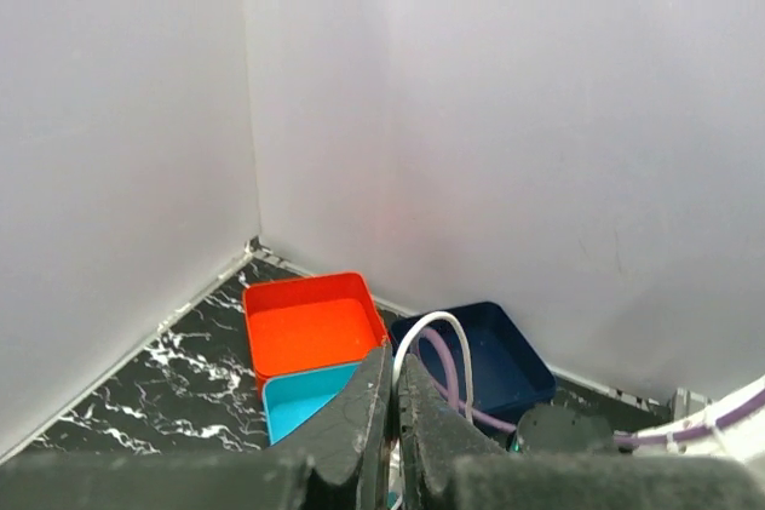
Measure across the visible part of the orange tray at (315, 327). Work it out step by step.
Actual size ≈ 19.6 cm
Opposite edges: (249, 341), (372, 299)
Apparent size = √((372 − 249)² + (341 − 299)²) = 130 px
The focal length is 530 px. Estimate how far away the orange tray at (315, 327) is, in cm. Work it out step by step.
Distance = focal length × actual size / apparent size = 530 × 19.6 / 130 = 79.9 cm
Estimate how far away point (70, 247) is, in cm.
62.3
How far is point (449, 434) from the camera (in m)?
0.08
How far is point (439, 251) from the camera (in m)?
0.80
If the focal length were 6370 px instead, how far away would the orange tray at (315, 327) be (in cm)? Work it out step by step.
Distance = focal length × actual size / apparent size = 6370 × 19.6 / 130 = 960.4 cm
